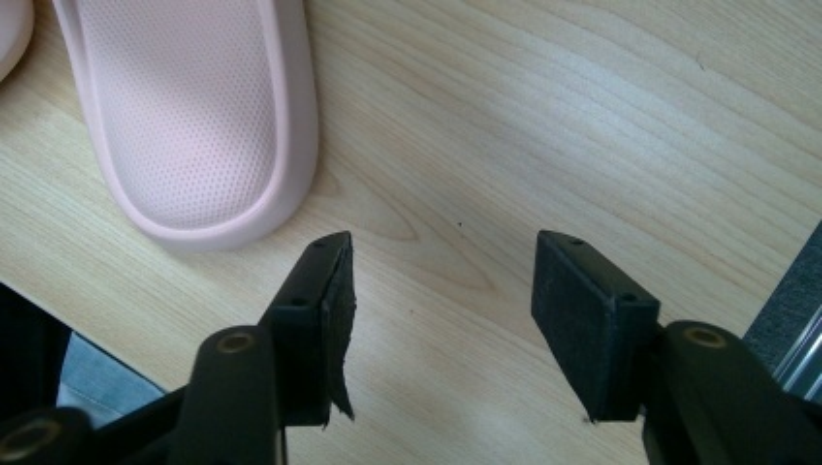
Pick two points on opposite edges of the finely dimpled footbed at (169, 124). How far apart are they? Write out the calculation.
Real size ≈ 8.7 cm
Endpoints: (90, 124), (315, 124)
Apparent size = 315 - 90 = 225 px
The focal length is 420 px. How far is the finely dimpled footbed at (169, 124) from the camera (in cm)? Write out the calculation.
Depth = focal length × real size / apparent size = 420 × 8.7 / 225 = 16.2 cm
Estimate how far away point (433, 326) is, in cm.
18.5
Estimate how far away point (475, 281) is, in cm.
18.4
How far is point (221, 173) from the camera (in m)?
0.16
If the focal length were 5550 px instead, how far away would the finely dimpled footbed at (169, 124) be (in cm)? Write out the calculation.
Depth = focal length × real size / apparent size = 5550 × 8.7 / 225 = 214.6 cm
